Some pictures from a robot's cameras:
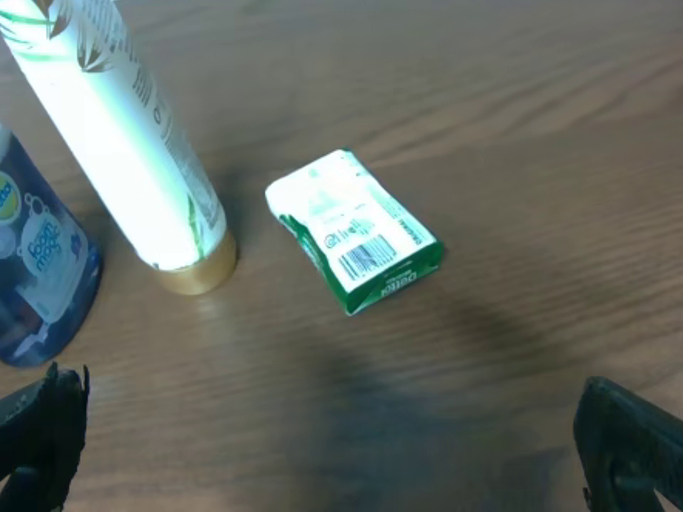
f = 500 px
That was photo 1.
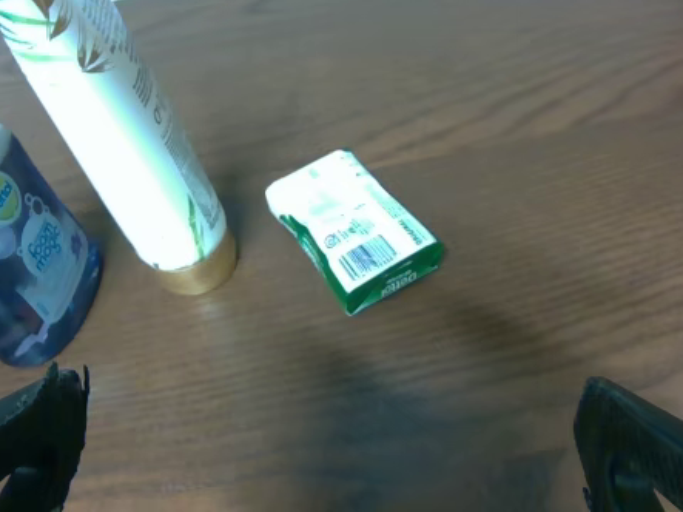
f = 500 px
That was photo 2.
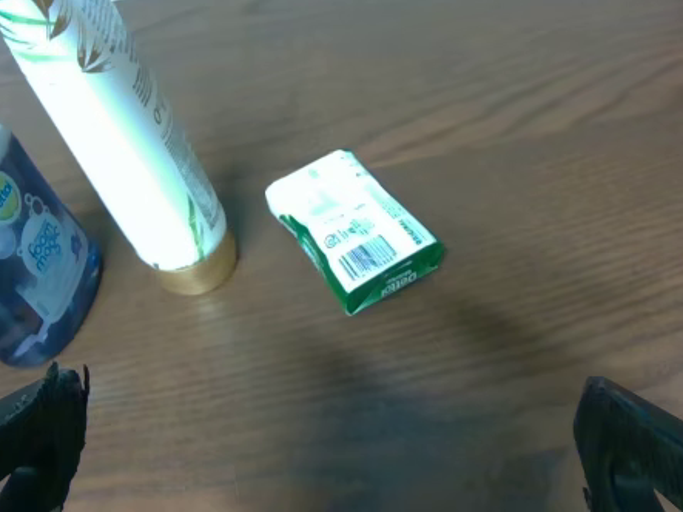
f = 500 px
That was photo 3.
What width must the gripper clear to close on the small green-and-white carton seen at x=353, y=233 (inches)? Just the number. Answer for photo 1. 2.1
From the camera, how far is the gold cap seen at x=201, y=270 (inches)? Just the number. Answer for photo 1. 10.0
